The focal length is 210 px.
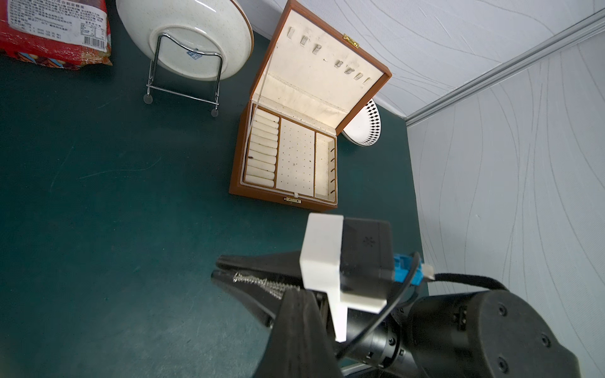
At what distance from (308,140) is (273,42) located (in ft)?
0.621

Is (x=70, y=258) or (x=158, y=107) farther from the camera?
(x=158, y=107)

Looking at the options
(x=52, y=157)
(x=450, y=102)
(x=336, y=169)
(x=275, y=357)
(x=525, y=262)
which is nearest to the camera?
(x=275, y=357)

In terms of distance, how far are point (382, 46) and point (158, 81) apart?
22.48 inches

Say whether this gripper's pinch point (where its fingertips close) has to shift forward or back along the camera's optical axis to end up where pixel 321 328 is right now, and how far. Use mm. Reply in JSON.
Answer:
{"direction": "back", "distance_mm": 24}

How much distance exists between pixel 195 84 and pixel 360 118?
1.579 ft

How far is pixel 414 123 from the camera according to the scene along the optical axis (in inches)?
33.62

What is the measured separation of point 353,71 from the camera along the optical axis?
1.343 feet

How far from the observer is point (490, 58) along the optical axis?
0.625 m

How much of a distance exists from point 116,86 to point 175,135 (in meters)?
0.113

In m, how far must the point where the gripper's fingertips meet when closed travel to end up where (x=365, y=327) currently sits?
0.089

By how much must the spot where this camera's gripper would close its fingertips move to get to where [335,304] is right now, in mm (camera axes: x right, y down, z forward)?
(22, 19, 35)

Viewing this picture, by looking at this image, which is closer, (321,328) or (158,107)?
(321,328)

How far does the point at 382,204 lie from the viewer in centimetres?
65.3

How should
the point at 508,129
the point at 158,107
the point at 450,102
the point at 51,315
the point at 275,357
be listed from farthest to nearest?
1. the point at 450,102
2. the point at 508,129
3. the point at 158,107
4. the point at 51,315
5. the point at 275,357

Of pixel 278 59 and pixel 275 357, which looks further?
pixel 278 59

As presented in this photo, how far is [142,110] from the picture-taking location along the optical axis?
369 mm

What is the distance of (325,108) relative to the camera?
0.481m

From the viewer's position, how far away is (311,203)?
17.91 inches

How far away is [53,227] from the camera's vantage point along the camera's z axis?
0.281 metres

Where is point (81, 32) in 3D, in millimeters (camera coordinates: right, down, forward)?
(-326, -211, 315)

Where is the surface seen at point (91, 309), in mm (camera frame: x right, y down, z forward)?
(-276, 158, 282)

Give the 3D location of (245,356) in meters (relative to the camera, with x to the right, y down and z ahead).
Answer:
(-0.091, 0.278, 0.362)

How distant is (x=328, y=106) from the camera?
1.565ft

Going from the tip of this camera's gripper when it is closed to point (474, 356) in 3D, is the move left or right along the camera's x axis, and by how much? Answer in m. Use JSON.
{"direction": "right", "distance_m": 0.103}

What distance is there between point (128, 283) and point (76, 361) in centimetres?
8.9

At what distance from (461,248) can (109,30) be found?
960mm
